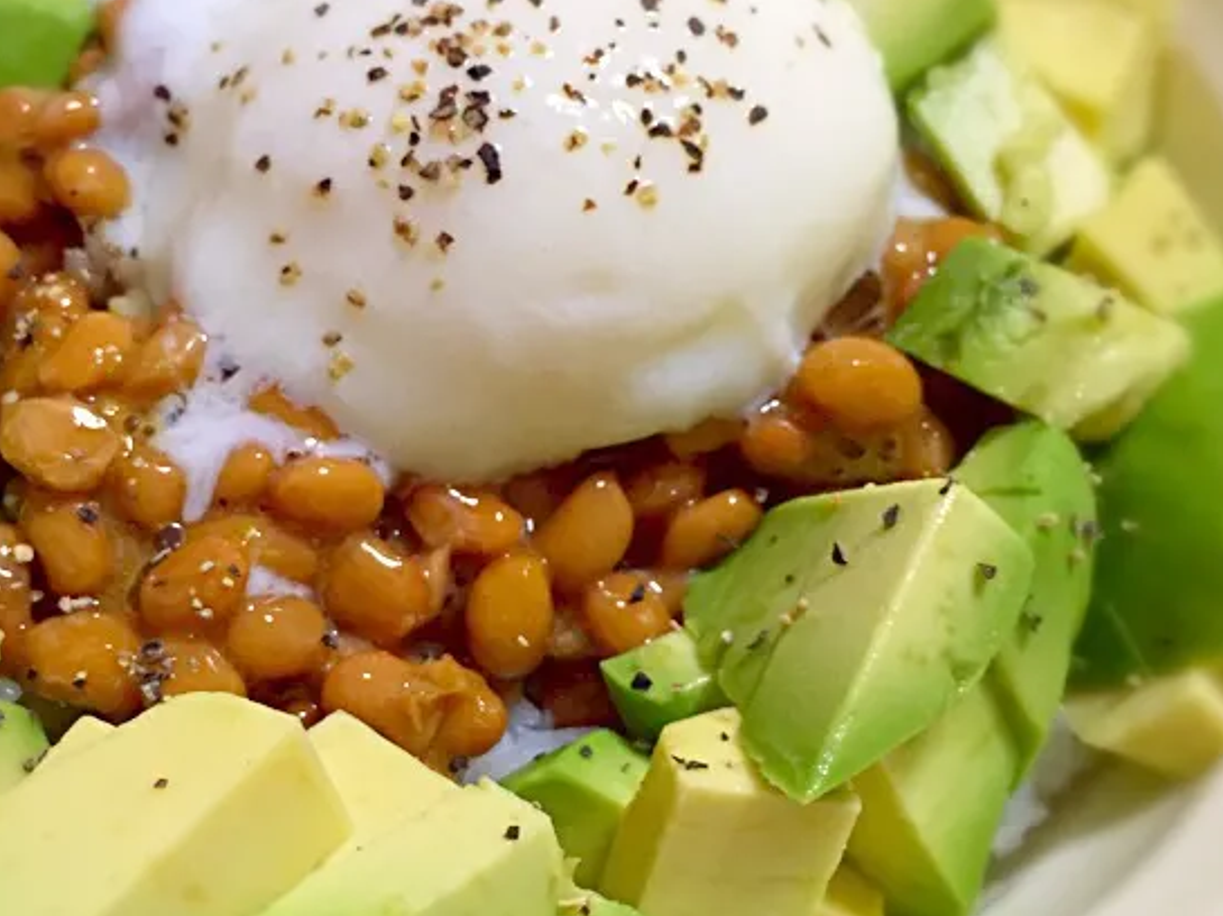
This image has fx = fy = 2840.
pixel x=48, y=333–the diced avocado cube seen at x=95, y=892 distance - 5.5 centimeters
true distance the pale green avocado flesh seen at x=858, y=623 to pixel x=975, y=627 - 0.9 centimeters
range pixel x=532, y=306 to the poached egg seen at x=499, y=165 - 1.1 centimeters
distance camera to the diced avocado cube seen at x=95, y=892 - 17.2 centimeters
the pale green avocado flesh seen at x=858, y=623 depth from viewpoint - 18.9 centimeters
the poached egg seen at x=499, y=165 camera depth - 20.7 centimeters
